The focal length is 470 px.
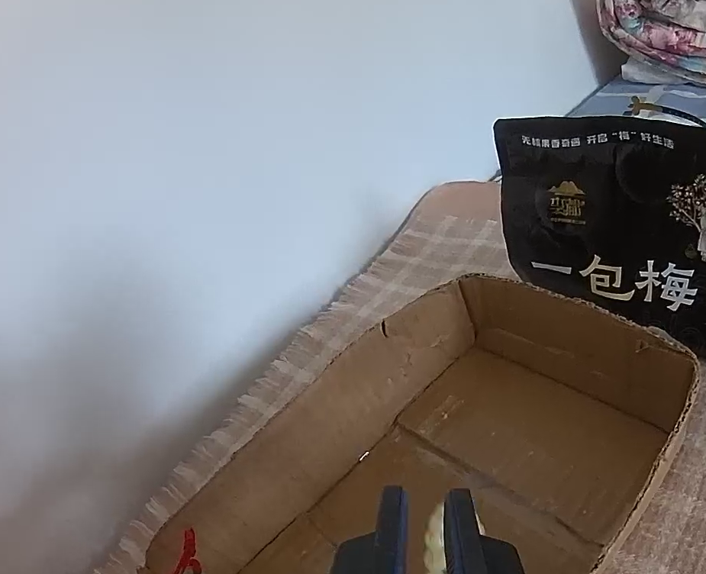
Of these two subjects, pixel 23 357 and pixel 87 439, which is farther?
pixel 87 439

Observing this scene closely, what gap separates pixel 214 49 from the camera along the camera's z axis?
0.347 metres

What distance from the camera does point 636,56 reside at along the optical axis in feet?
2.503

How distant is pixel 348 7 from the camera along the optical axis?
0.430m

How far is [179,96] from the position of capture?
1.102 ft

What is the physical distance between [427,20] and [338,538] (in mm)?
551

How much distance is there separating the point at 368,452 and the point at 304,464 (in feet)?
0.142

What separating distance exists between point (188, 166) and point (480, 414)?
0.284 m

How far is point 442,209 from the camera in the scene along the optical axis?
0.502m

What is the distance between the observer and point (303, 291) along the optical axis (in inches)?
17.37

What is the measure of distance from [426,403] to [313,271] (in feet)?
0.668

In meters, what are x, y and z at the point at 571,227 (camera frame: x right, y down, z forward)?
(0.131, -0.041, 0.265)

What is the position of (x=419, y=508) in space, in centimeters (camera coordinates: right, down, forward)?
(3.4, 11.7, 22.7)

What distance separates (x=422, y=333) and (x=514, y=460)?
0.097 m

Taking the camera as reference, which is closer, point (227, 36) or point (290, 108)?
point (227, 36)

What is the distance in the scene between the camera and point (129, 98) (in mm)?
309

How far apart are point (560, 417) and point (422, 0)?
503 mm

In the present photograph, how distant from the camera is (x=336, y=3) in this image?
0.420m

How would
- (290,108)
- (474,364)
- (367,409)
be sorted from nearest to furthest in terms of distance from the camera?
(367,409) < (474,364) < (290,108)

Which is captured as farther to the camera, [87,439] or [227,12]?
[227,12]

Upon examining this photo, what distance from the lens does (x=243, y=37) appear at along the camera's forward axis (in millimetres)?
362

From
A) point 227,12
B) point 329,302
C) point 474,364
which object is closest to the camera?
point 474,364

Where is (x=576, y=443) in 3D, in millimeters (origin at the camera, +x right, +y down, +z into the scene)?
(118, 80, 218)
